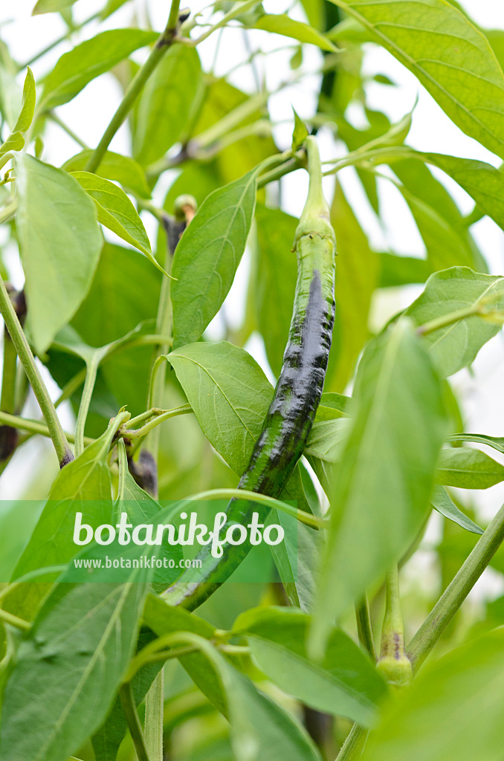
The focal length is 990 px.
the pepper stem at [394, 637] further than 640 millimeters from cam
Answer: no
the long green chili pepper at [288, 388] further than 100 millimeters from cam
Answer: yes
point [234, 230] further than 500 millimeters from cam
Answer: no
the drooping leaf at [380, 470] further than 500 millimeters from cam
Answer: no
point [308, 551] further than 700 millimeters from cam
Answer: no
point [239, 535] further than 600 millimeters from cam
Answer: no
